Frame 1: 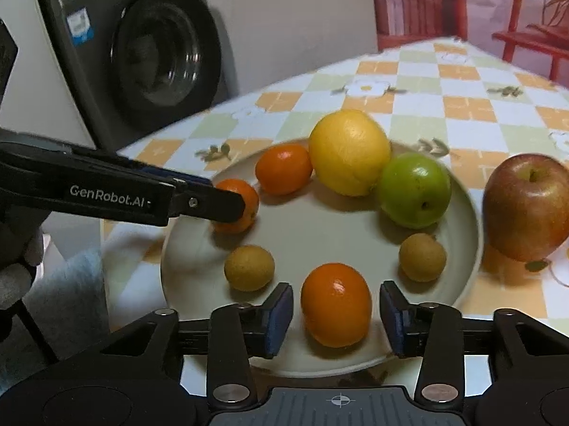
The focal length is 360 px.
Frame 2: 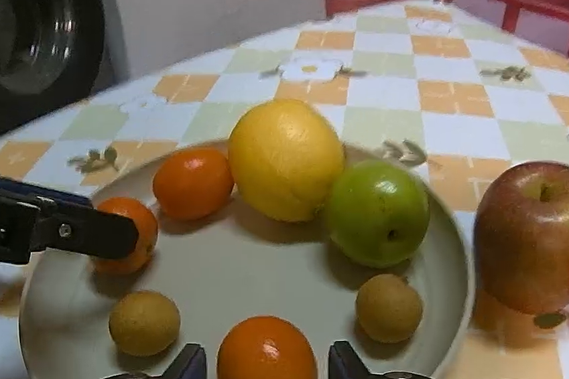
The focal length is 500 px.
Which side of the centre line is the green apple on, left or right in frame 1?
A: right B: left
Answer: A
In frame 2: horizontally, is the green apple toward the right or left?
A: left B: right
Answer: B
